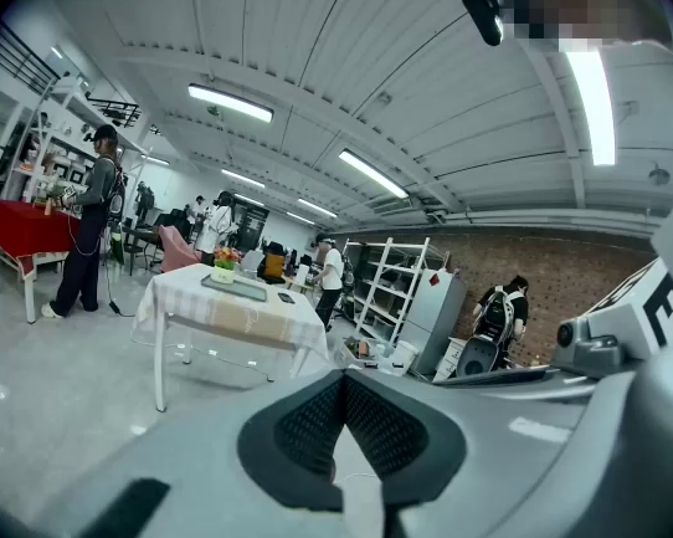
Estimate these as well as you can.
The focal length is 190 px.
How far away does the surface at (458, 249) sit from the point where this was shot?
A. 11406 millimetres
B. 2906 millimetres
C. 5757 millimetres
B. 2906 millimetres

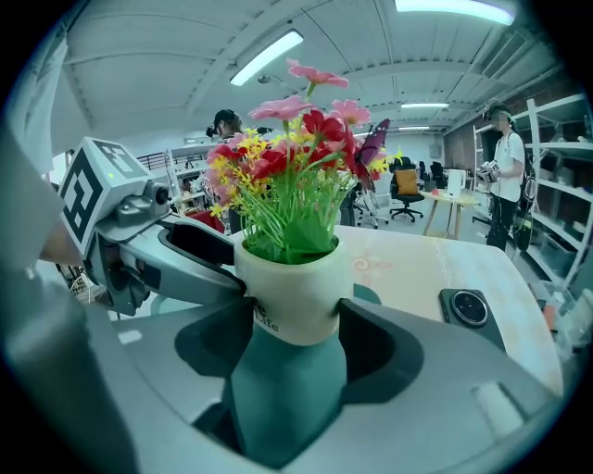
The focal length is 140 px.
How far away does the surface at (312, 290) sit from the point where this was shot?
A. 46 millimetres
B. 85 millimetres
B. 85 millimetres

